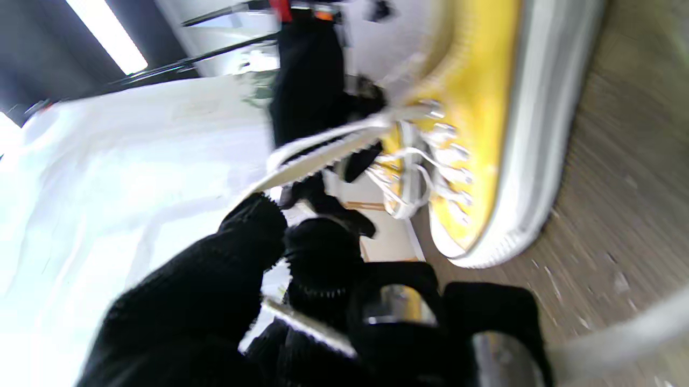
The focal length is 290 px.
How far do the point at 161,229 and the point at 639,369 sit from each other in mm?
682

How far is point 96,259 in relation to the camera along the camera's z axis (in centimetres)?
57.3

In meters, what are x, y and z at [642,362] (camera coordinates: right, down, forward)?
(0.151, 0.075, 0.139)

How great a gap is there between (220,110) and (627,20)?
0.832 metres

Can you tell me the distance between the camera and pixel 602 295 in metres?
0.155

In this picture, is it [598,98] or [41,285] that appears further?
[41,285]

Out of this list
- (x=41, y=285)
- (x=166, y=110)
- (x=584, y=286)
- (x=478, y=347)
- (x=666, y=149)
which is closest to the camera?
(x=478, y=347)

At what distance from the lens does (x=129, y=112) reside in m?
0.818

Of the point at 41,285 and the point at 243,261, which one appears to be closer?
the point at 243,261

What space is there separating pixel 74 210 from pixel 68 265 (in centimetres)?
13.8

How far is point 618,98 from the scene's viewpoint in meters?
0.124

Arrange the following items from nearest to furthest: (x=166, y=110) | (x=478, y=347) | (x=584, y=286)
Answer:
(x=478, y=347), (x=584, y=286), (x=166, y=110)

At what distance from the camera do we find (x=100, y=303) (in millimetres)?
527

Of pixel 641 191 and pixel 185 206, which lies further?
pixel 185 206

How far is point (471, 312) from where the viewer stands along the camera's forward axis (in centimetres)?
6.6

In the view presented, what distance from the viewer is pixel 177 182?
2.180 feet

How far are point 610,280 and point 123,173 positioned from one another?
0.849 meters

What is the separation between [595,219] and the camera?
0.492ft

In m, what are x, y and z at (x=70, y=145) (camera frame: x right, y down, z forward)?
(-0.688, -0.164, 0.758)

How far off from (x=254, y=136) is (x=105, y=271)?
42.4 centimetres

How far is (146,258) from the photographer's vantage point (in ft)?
1.861

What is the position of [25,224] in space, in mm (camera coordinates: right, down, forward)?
(-673, 35, 629)

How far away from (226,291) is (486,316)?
58 mm
